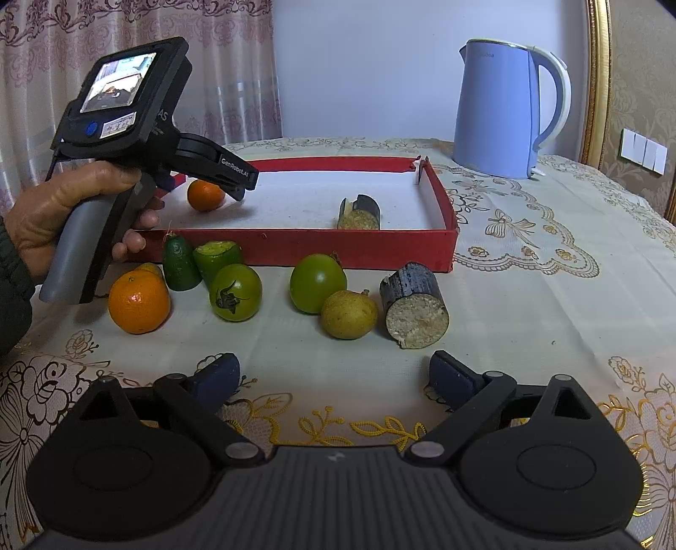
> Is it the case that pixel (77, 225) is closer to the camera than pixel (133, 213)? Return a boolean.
true
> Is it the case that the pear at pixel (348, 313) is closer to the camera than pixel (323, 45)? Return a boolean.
true
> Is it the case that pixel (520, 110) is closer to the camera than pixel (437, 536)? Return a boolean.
false
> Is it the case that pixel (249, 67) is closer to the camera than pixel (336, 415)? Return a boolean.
false
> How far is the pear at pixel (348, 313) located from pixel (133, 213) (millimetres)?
180 mm
